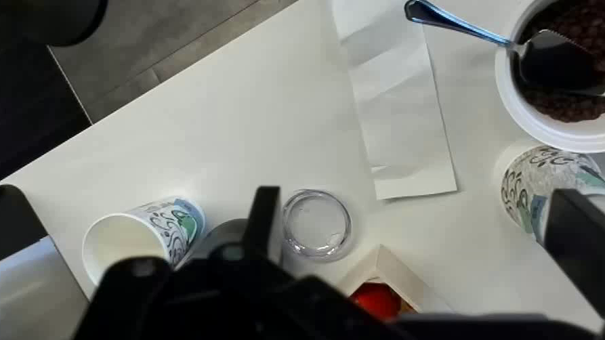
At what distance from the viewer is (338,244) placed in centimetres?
53.5

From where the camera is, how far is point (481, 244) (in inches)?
19.90

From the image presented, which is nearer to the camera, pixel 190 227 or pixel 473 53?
pixel 473 53

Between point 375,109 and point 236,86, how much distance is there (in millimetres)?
150

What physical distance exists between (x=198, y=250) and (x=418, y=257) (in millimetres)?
229

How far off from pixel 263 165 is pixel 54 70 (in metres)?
1.320

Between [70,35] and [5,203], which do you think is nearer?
[5,203]

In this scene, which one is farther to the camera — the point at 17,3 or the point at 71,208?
the point at 17,3

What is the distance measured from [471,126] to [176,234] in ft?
1.009

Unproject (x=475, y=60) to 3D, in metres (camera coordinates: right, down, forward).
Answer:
(0.166, -0.105, 0.467)

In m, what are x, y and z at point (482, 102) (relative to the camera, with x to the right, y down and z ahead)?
(0.174, -0.065, 0.474)

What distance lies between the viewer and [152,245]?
1.676 feet

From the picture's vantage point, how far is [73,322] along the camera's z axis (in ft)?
2.012

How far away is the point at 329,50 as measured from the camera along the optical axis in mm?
497

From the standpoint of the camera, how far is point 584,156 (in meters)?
0.417

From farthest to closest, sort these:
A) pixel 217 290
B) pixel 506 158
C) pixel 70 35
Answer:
pixel 70 35, pixel 506 158, pixel 217 290

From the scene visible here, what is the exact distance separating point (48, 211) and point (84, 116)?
42.60 inches

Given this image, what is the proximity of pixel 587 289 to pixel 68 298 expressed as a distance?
2.014 ft

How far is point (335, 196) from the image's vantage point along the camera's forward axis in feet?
1.734

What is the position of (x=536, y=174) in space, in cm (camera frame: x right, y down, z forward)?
(18.6, 0.3, 39.1)

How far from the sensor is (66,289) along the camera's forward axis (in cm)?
62.0

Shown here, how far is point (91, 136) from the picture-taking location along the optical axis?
1.906ft

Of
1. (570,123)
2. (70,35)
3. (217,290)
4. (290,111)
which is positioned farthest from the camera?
(70,35)
